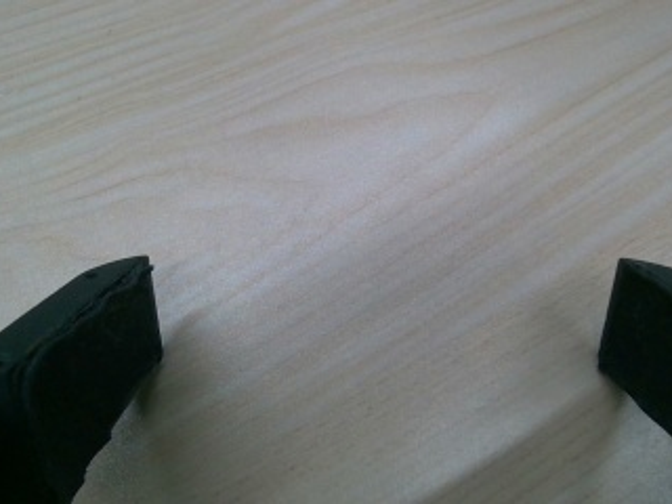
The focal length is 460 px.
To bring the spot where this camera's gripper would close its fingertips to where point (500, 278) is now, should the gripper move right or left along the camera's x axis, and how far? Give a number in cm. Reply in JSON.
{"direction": "right", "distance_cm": 2.8}

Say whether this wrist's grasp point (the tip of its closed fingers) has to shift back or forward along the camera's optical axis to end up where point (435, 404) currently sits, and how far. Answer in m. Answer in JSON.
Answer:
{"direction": "back", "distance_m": 0.021}

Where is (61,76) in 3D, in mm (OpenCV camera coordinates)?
(-80, -51, 132)

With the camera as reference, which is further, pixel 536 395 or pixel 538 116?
pixel 538 116

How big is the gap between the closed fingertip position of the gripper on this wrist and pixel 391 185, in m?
0.025

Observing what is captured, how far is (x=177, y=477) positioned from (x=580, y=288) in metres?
0.094

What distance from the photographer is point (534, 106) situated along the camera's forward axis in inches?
4.99

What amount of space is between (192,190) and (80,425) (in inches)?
2.56

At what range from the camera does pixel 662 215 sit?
0.111 metres

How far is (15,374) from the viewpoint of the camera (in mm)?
54

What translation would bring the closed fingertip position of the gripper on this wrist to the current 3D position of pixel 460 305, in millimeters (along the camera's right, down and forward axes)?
(18, 4, -12)

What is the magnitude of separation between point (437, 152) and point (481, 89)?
2.7 cm

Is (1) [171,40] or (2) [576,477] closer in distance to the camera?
(2) [576,477]

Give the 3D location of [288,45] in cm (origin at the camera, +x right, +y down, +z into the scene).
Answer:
(-1.4, -6.3, 13.8)

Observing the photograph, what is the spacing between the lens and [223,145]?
0.121 meters

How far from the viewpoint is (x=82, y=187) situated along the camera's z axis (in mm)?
115

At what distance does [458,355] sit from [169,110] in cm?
10.0

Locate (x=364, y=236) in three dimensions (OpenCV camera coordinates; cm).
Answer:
(0.7, -0.4, 10.9)

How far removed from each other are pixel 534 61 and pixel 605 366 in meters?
0.090

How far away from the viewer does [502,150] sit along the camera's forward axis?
12.0 centimetres

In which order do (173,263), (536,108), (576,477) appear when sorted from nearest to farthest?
1. (576,477)
2. (173,263)
3. (536,108)

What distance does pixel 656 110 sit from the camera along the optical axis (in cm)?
12.6

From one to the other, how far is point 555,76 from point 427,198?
0.192ft

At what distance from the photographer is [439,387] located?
0.307 feet

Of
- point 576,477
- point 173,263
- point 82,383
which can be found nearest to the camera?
point 82,383

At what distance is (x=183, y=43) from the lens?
0.138 m
